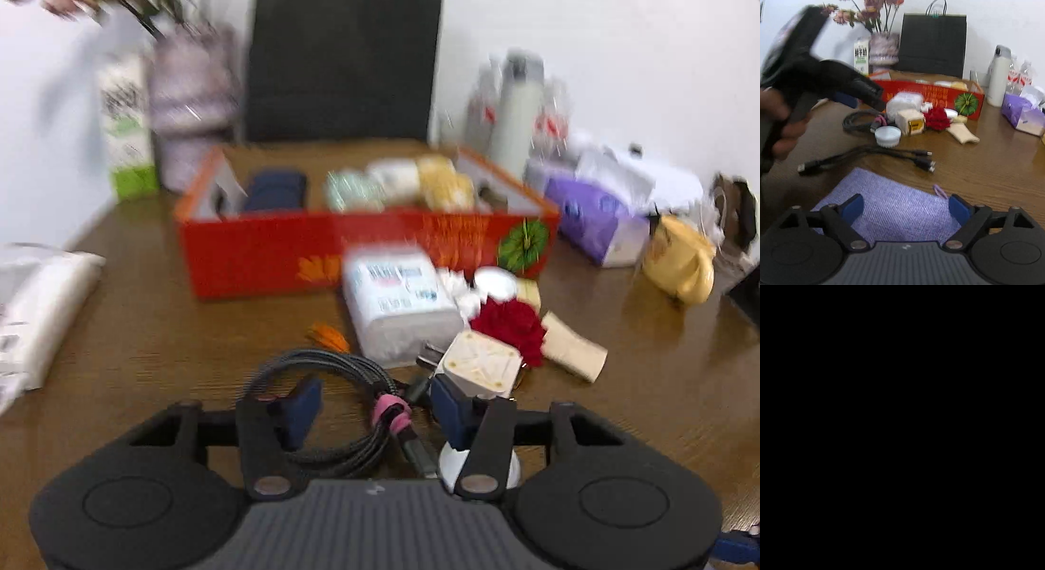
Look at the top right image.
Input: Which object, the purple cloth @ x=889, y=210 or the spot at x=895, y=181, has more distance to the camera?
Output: the spot at x=895, y=181
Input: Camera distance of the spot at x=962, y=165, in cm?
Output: 21.6 cm
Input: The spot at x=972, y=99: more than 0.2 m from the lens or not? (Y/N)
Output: Y
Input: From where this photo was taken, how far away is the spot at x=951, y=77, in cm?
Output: 52.5 cm
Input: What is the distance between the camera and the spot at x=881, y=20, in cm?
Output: 51.6 cm
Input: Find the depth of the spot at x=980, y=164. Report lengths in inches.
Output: 8.6 in
